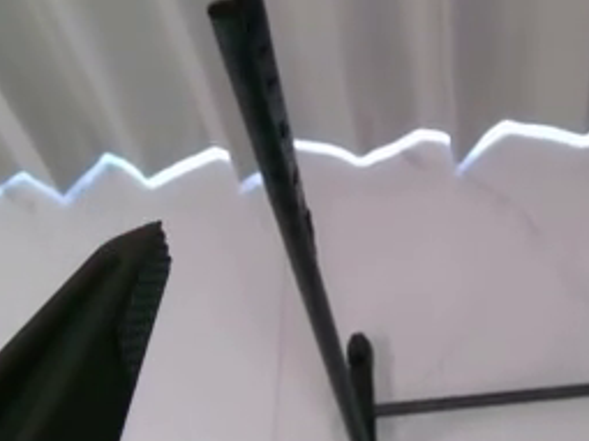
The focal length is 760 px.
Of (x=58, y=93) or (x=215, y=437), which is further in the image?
(x=58, y=93)

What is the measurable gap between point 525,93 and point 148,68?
2.095ft

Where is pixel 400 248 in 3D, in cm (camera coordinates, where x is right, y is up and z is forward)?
(17.9, -4.7, 125.2)

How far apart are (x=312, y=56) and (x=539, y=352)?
0.607 metres

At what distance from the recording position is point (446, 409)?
1.048 m

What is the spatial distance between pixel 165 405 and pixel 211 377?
0.253ft

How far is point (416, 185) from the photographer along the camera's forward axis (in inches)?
52.39

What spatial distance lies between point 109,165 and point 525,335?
0.833 m

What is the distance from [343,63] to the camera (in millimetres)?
1268

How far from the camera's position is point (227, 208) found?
1375 mm

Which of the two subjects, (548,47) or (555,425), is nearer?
(555,425)

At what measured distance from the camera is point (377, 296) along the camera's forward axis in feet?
3.933

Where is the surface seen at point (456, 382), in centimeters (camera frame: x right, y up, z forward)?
(23.7, -23.7, 107.5)

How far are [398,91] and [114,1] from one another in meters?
0.479

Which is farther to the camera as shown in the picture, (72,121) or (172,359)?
(72,121)

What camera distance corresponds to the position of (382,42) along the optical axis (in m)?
1.251

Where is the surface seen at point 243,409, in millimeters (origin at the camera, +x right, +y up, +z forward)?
(-73, -278, 1104)

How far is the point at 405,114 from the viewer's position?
4.453ft

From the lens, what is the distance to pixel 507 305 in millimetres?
1145

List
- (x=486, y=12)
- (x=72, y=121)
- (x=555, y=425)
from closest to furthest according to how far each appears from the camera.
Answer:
(x=555, y=425) < (x=486, y=12) < (x=72, y=121)

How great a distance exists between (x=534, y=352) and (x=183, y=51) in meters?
0.725

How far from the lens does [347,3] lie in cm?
119.0

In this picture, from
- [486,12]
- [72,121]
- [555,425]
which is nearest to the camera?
[555,425]
